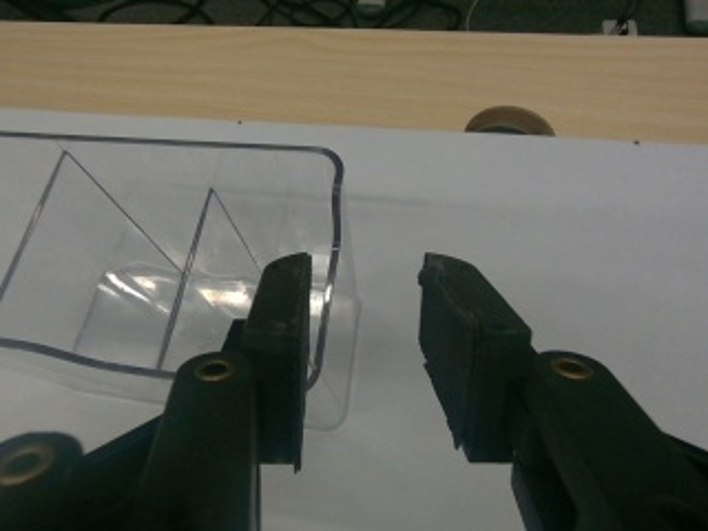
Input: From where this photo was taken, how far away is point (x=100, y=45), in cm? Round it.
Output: 32 centimetres
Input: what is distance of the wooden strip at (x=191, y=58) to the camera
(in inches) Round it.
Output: 12 inches
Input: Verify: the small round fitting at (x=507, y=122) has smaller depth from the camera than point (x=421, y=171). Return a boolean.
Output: false
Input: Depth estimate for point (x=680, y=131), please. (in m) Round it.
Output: 0.27 metres
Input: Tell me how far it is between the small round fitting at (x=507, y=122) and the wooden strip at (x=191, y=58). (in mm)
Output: 206 millimetres
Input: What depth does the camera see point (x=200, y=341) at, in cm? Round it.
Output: 21 centimetres
